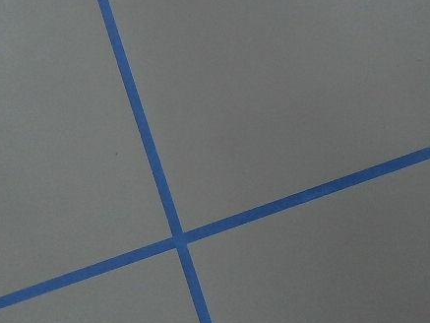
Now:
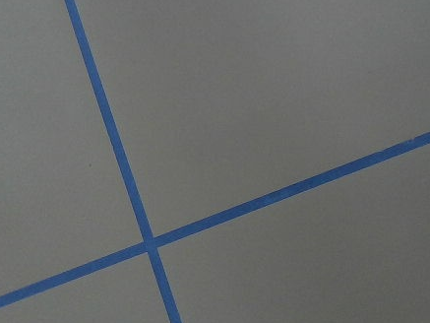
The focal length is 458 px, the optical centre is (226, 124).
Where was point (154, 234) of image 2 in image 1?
[184, 229]
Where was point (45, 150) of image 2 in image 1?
[68, 136]
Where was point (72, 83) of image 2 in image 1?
[97, 65]
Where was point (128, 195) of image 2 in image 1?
[157, 187]
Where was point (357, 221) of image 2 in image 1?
[403, 221]
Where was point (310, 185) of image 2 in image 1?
[353, 182]
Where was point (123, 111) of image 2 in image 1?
[152, 97]
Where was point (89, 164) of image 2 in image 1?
[115, 153]
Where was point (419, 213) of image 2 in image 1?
out of view
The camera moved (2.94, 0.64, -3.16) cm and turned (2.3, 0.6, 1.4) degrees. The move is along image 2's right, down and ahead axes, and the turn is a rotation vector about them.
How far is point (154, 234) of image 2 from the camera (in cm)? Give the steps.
Same point in image 1: (184, 229)
Lens distortion: small
With the camera's turn undone = (184, 229) rotated by (-2.3, -0.6, -1.4) degrees = (182, 250)
Shift in x = 182 - 154 = 28 px
Pixels from centre = 182 - 226 = -44 px
Depth = (focal length * move right - pixels from centre * move ahead) / shift = (458 * 2.94 - (-44) * (-3.16)) / 28 = (1346.52 - 139.04) / 28 = 1207.48 / 28 = 43.1 cm
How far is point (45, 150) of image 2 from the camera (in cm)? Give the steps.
Same point in image 1: (68, 136)
Lens distortion: small
With the camera's turn undone = (68, 136) rotated by (-2.3, -0.6, -1.4) degrees = (63, 158)
Shift in x = 63 - 45 = 18 px
Pixels from centre = 63 - 226 = -163 px
Depth = (focal length * move right - pixels from centre * move ahead) / shift = (458 * 2.94 - (-163) * (-3.16)) / 18 = (1346.52 - 515.08) / 18 = 831.44 / 18 = 46.2 cm
